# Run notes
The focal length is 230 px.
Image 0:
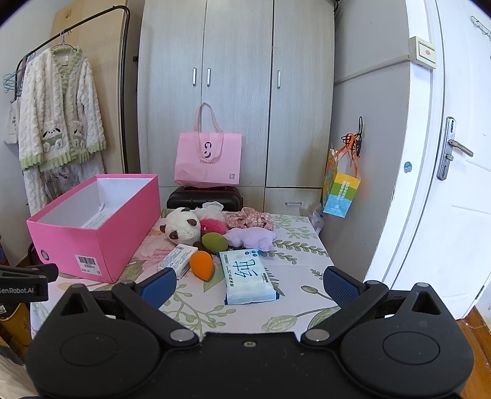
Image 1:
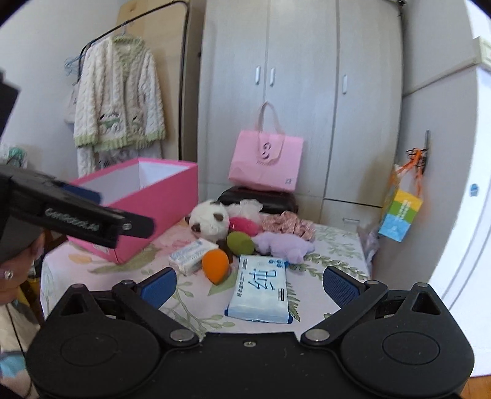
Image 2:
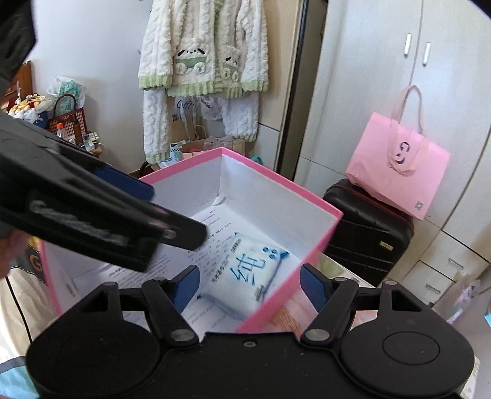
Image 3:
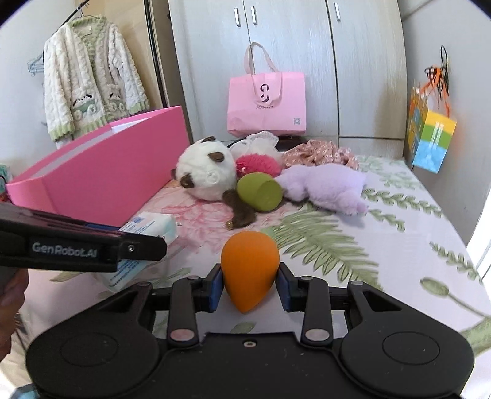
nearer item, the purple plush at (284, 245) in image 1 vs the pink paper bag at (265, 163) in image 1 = The purple plush
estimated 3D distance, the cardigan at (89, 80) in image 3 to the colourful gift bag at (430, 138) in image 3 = 134 centimetres
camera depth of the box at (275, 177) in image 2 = 29 centimetres
